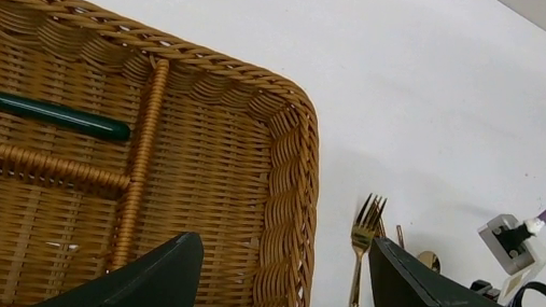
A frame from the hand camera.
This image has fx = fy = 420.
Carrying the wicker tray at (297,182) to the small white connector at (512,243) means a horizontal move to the right in the frame.
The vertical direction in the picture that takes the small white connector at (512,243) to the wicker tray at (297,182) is up.
